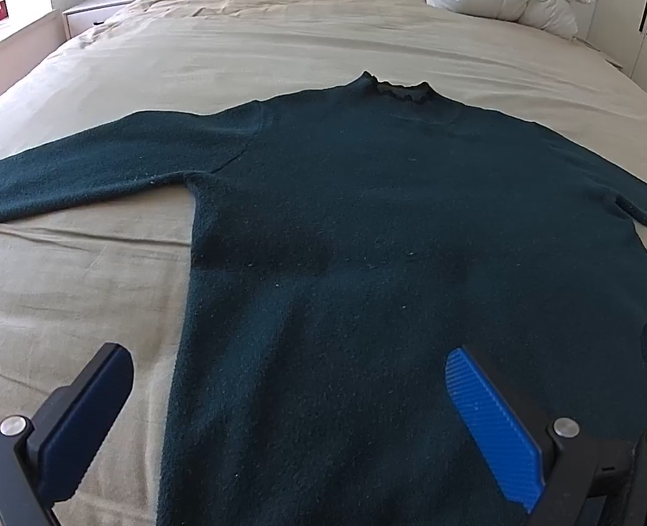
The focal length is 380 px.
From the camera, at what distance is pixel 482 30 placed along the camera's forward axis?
0.90 m

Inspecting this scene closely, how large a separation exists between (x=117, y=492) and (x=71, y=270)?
0.17 m

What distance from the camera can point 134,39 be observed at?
64.9 centimetres

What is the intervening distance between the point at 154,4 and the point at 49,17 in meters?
1.03

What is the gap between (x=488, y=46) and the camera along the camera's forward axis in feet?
2.55

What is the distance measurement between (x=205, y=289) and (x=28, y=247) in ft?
0.56

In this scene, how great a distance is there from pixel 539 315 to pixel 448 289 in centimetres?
8.1

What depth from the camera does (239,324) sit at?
0.25 meters

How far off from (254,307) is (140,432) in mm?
114

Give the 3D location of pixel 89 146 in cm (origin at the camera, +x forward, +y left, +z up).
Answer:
(35.5, 26.2, 12.8)

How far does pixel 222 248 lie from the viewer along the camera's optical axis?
0.28m

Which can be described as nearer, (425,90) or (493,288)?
(493,288)

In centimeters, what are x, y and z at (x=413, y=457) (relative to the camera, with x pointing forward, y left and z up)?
(19.6, -5.4, -11.3)

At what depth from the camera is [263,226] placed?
30.5 cm

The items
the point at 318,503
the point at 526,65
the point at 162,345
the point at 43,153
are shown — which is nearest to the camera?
the point at 318,503

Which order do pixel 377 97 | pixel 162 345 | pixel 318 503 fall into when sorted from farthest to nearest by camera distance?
1. pixel 377 97
2. pixel 162 345
3. pixel 318 503

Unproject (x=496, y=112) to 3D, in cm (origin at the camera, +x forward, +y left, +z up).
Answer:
(49.5, -26.3, 21.7)

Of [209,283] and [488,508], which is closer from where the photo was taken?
[488,508]

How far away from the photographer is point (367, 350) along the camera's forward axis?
243mm

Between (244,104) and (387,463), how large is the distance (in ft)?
1.37

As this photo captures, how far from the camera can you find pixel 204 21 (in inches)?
29.56

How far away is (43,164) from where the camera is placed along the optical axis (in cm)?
33.3

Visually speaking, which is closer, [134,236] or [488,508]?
[488,508]
